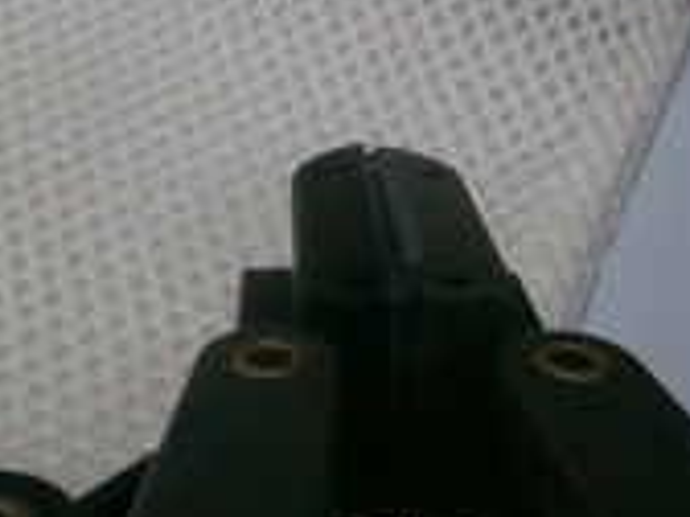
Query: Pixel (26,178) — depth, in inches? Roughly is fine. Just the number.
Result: 5
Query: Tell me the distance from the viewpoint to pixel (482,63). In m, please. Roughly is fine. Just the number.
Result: 0.15
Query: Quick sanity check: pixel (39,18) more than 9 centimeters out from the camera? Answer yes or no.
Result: Yes.
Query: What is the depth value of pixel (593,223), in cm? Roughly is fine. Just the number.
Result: 13
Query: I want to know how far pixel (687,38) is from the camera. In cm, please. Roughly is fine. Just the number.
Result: 16
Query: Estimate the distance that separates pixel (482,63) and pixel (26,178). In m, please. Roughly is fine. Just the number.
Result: 0.08
